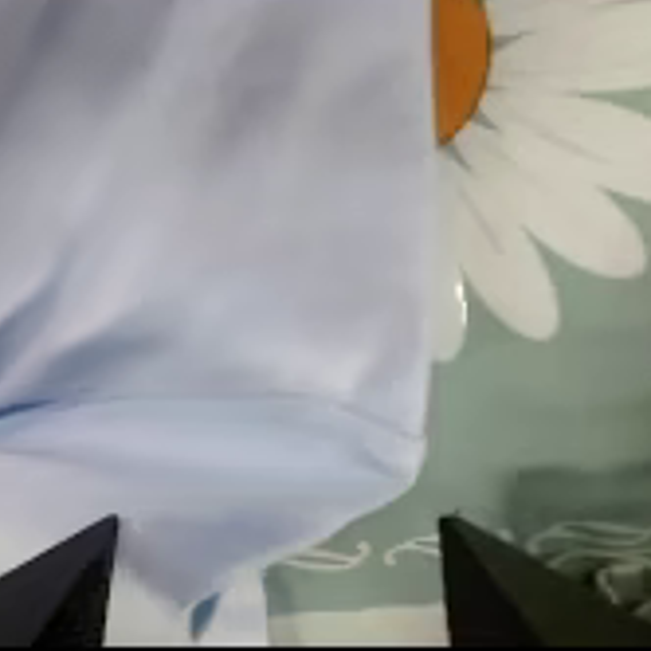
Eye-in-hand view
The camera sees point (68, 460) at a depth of 9.2 inches.
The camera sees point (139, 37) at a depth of 6.6 inches.
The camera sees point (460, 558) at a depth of 7.1 inches.
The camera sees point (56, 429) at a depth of 9.2 inches.
